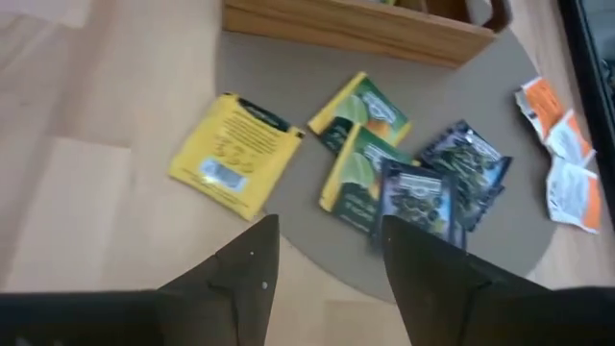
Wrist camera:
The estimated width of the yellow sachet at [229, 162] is 6.5 cm.
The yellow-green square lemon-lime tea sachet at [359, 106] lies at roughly 25.9 cm from the camera.
